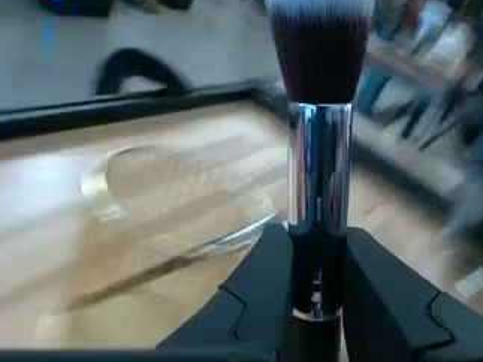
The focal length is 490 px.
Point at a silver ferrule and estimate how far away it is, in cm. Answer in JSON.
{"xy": [320, 121], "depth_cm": 9.0}
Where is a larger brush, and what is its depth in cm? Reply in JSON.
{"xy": [320, 0], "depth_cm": 8.2}
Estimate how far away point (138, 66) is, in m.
0.514
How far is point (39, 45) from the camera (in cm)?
251.6
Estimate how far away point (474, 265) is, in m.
0.521
